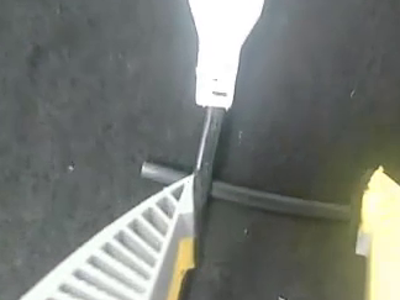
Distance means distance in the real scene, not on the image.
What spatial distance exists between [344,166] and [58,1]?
92 mm

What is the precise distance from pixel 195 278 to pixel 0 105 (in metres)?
0.072

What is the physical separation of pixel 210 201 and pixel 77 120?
0.142ft

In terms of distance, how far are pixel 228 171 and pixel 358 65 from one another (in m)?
0.047

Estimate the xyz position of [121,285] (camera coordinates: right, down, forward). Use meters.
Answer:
(-0.013, 0.022, 0.096)

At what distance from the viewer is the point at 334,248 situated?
0.158 m

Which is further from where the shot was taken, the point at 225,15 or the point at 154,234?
the point at 225,15

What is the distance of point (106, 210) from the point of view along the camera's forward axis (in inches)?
6.31

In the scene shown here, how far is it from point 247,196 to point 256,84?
0.104ft

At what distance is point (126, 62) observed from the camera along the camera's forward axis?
0.158 metres

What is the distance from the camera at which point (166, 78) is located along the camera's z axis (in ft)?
0.517

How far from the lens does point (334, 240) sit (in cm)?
15.8

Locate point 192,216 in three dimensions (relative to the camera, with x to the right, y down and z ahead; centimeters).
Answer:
(-0.2, 1.4, 11.7)

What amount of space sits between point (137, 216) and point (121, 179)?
0.049 metres

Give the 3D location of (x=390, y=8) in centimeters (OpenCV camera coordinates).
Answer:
(5.4, -4.0, 15.4)

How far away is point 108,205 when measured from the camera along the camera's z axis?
160mm

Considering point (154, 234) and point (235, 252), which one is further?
point (235, 252)

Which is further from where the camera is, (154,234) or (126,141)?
(126,141)

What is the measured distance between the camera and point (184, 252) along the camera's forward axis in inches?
4.55

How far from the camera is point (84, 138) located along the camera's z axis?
0.523ft

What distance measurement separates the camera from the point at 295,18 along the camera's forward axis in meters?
0.155
